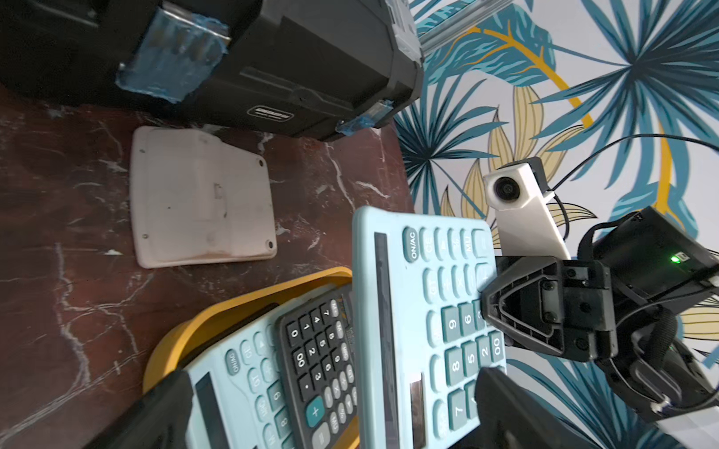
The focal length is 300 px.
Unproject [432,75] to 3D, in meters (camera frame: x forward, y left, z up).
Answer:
(0.803, -0.193, 0.374)

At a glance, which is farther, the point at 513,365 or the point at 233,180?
the point at 513,365

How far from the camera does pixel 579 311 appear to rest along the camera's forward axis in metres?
0.233

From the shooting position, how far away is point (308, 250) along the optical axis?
40.6cm

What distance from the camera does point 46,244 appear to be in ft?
0.611

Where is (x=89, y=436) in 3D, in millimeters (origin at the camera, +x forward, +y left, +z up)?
(187, 180, -132)

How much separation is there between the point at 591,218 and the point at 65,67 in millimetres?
802

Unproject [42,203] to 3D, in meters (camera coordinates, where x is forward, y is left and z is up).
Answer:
(0.187, 0.221, 0.014)

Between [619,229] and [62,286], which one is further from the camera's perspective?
[619,229]

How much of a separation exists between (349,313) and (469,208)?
1.700ft

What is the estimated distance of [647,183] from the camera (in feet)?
1.951

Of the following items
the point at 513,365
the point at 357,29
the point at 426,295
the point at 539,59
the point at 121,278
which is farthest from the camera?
the point at 513,365

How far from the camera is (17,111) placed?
0.185 m

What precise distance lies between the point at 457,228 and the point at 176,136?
24.8 cm

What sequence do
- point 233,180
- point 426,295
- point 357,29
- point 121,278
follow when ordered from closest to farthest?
point 426,295 < point 121,278 < point 357,29 < point 233,180

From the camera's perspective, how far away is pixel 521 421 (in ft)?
0.260

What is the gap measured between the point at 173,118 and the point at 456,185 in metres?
0.656

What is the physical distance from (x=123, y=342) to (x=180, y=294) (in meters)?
0.053

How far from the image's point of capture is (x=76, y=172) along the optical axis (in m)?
0.208

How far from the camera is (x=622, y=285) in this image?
27.8 cm

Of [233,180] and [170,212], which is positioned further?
[233,180]

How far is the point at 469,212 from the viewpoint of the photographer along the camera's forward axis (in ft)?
2.494
